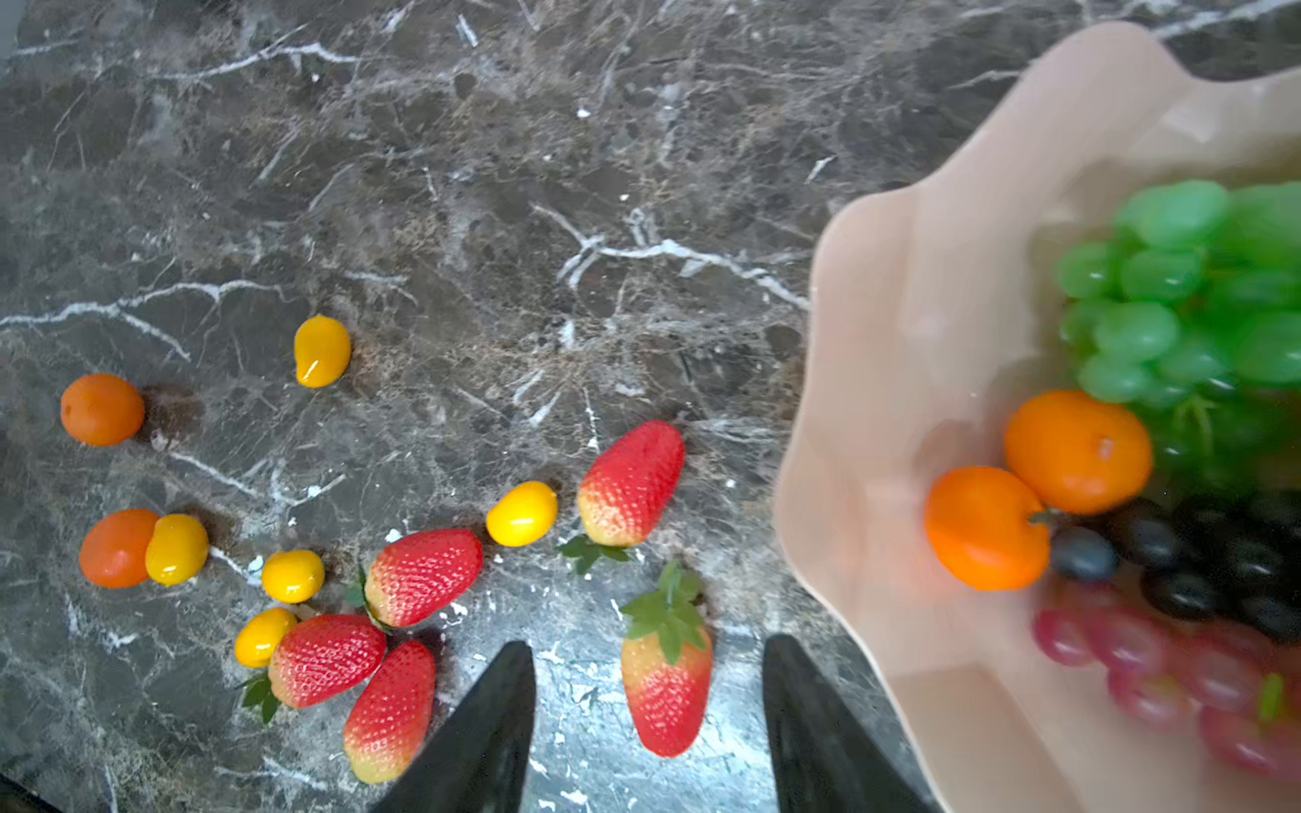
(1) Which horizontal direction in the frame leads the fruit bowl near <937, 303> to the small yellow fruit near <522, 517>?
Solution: left
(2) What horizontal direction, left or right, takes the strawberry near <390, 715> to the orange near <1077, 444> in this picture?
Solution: right
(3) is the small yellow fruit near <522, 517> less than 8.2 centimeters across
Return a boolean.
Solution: true
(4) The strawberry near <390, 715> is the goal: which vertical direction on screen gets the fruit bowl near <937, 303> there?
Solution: down
